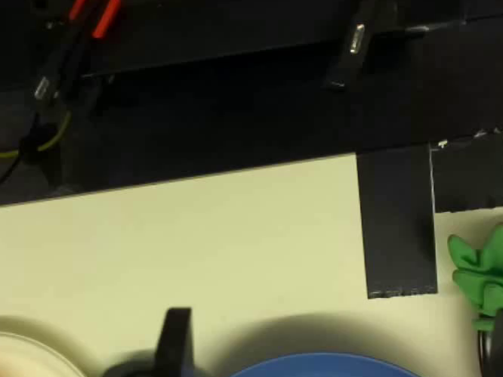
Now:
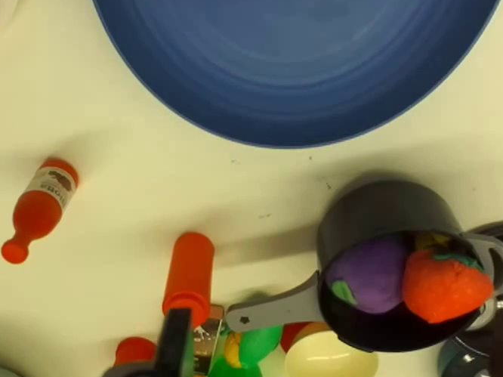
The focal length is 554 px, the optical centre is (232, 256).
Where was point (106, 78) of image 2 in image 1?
out of view
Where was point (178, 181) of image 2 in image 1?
out of view
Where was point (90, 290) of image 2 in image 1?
out of view
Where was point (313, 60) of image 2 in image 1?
out of view
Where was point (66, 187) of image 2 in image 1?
out of view
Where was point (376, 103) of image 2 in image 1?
out of view
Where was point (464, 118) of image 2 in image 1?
out of view
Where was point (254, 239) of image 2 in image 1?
out of view
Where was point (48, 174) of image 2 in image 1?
out of view
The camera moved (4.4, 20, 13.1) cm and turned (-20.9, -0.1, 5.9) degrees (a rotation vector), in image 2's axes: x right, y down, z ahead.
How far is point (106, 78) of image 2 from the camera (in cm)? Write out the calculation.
Match in image 1: out of view, so can't triangulate
Depth ≈ 40.3 cm
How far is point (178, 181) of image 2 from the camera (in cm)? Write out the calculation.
Match in image 1: out of view, so can't triangulate
Depth ≈ 44.5 cm
